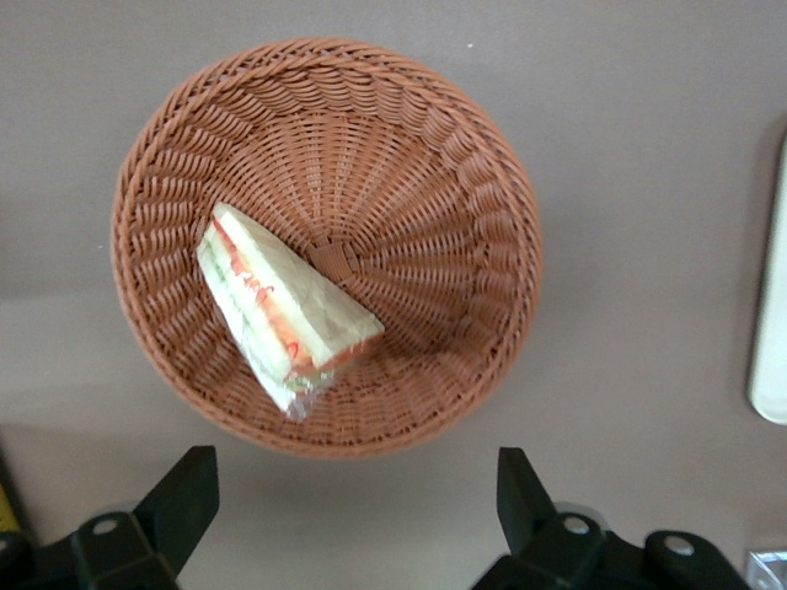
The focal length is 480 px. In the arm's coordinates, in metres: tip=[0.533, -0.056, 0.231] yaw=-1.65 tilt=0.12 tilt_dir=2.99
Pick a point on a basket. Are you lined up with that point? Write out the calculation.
Basket: pixel (335, 140)
Spot straight below the gripper: (381, 291)
Error right in the picture ~ -0.030 m
Error up in the picture ~ 0.112 m
Picture right, in the arm's axes = (cos(yaw), sin(yaw)) = (cos(-1.65), sin(-1.65)) = (-0.079, -0.997)
Picture up, in the arm's axes = (-sin(yaw), cos(yaw)) = (0.997, -0.079)
Move = error right * picture right + error up * picture up = -0.030 * (-0.079, -0.997) + 0.112 * (0.997, -0.079) = (0.114, 0.021) m
Goal = tip + move = (0.533, -0.056) + (0.114, 0.021) = (0.647, -0.035) m
Length of the move = sqrt(0.114**2 + 0.021**2) = 0.116 m
Lined up (within 0.02 m)? 0.116 >= 0.02, so no
